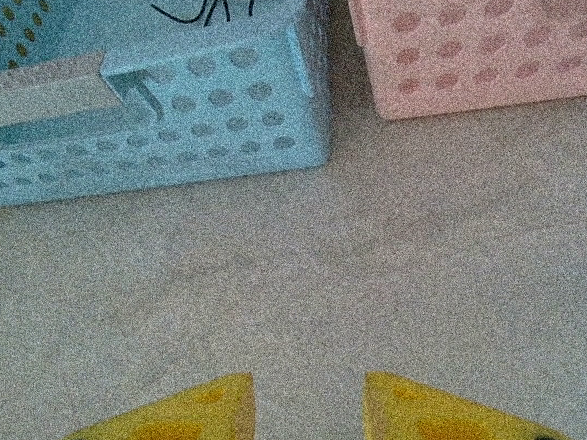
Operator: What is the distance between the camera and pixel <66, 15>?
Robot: 31.4cm
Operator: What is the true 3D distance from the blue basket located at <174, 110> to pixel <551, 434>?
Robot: 14.5cm
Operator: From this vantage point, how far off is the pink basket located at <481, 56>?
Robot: 15.7cm
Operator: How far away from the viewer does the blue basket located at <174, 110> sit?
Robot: 15.8cm
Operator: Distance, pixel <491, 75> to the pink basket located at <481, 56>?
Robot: 1.3cm
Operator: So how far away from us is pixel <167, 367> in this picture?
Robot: 16.9cm
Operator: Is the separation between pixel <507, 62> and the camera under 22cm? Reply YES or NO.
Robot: YES
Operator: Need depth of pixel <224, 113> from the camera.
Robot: 16.0cm
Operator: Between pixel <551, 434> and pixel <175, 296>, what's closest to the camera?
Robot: pixel <551, 434>
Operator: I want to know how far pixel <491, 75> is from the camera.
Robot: 16.6cm
